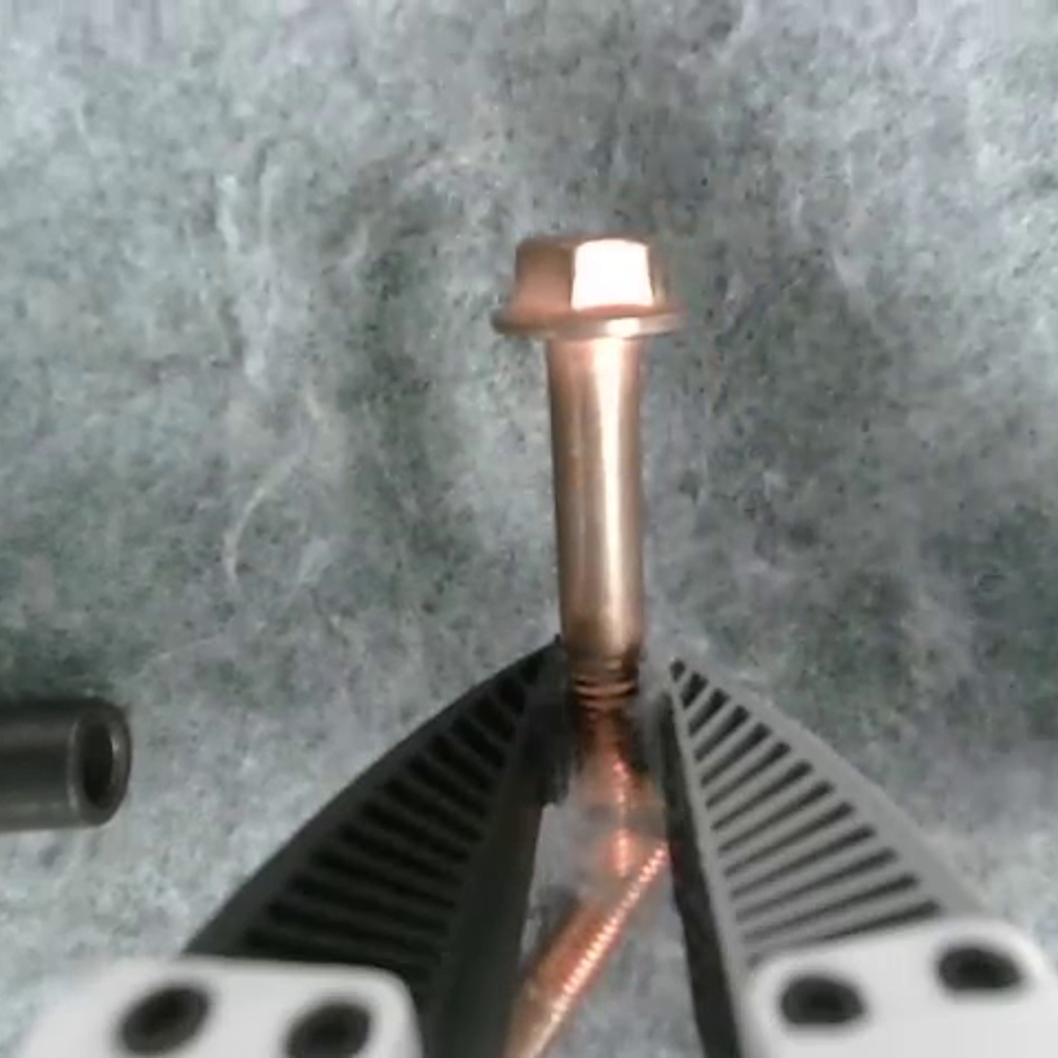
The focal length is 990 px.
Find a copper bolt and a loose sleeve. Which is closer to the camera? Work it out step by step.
Copper bolt: at (598, 488), depth ≈ 10.5 cm
Loose sleeve: at (23, 763), depth ≈ 13.3 cm
Depths: 10.5 < 13.3
Closer: copper bolt
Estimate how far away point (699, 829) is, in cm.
9.4
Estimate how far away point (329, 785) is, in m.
0.149
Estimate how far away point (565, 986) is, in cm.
14.6
